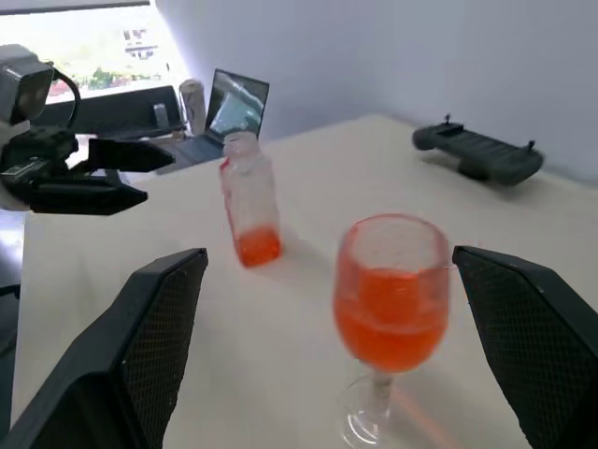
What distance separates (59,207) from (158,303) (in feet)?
0.879

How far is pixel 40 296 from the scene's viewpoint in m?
0.431

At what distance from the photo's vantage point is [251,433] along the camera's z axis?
0.284m

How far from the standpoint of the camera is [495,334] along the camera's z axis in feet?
0.275

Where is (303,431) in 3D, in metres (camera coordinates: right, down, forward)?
(0.004, 0.162, 0.284)

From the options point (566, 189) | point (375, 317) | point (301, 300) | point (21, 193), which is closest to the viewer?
point (375, 317)

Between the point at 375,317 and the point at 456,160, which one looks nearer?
the point at 375,317

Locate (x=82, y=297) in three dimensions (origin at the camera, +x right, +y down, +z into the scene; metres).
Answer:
(-0.251, 0.087, 0.426)

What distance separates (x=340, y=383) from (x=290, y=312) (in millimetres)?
97

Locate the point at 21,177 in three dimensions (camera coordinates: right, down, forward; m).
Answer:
(-0.207, -0.035, 0.272)

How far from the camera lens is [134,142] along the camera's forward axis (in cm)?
35.5

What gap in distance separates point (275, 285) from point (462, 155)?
38.9cm

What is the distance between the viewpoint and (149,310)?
67 millimetres

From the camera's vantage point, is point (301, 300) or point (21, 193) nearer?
point (21, 193)

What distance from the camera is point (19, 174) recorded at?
274mm

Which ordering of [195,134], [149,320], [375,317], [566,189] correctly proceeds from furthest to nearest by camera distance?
[195,134]
[566,189]
[375,317]
[149,320]

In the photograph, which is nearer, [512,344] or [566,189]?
[512,344]

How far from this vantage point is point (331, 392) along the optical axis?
31.0 cm

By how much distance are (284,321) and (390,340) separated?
192mm

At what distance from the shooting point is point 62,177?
0.289 m

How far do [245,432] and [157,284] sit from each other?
0.260 m

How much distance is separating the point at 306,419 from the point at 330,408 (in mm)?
22

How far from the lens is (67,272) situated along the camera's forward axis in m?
0.466
